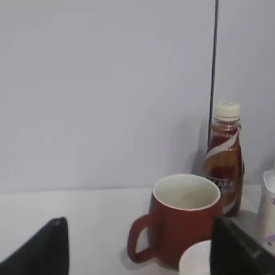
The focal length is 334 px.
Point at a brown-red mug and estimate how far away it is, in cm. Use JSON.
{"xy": [178, 218], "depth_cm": 35.3}
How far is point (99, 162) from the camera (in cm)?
53.8
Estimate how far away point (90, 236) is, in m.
0.437
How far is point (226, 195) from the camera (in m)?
0.451
